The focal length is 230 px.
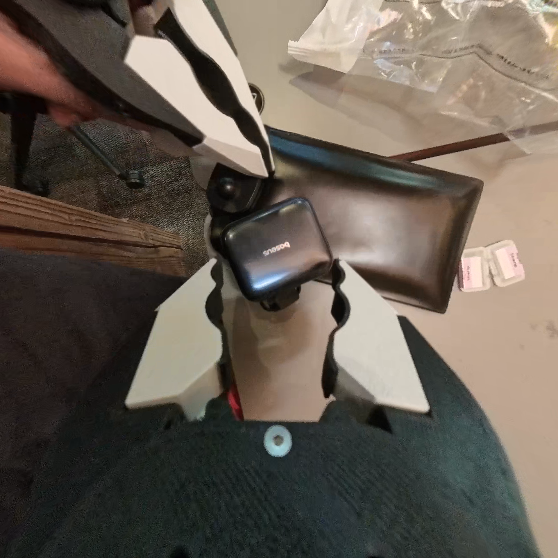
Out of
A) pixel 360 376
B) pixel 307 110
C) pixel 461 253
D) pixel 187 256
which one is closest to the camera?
pixel 360 376

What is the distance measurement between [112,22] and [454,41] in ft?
0.642

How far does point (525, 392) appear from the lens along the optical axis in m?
0.207

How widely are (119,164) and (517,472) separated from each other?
1.282 metres

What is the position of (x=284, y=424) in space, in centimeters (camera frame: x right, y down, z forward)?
(0.1, 3.3, 5.3)

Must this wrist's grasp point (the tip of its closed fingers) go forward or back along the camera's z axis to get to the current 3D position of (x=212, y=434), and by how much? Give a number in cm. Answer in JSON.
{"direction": "back", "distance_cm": 10.2}

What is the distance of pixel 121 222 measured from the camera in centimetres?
60.1

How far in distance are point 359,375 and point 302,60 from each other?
27.0cm

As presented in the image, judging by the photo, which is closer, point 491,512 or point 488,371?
point 491,512

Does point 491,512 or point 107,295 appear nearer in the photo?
point 491,512

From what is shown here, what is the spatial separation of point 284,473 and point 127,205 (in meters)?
1.133

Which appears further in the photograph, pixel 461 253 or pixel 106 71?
pixel 461 253

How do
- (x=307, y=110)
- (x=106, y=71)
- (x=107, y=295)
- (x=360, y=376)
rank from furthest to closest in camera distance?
(x=107, y=295)
(x=307, y=110)
(x=106, y=71)
(x=360, y=376)

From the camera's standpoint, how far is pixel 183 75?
0.110m

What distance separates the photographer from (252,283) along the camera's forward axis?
16.1 centimetres

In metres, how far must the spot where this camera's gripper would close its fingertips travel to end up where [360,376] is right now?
0.098

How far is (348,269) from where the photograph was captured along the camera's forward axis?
118 mm

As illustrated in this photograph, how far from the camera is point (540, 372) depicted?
205 mm

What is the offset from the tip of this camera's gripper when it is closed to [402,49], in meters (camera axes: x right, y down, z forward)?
(0.089, -0.151, 0.016)

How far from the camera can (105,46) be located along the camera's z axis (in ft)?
0.284

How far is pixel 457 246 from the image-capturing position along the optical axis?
19.2 centimetres

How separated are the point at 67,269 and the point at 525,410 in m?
0.456

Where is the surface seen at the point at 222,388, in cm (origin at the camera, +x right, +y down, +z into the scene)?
(-1.8, 3.5, 7.4)

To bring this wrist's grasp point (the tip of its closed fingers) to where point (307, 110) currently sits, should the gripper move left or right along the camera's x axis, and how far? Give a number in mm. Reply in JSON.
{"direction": "right", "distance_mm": 26}

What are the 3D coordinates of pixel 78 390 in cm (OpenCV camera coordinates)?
(-17.1, 9.5, 19.9)

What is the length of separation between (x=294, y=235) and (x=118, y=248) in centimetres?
57.1

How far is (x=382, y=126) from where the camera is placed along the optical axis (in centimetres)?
21.4
